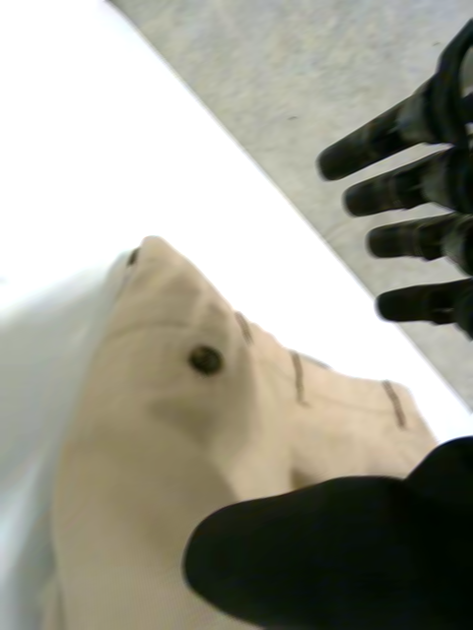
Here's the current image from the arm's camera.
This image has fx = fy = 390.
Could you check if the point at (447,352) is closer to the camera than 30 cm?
No

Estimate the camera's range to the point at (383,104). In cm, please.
62.5

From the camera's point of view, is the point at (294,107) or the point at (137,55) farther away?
point at (294,107)

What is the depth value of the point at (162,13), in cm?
63.4

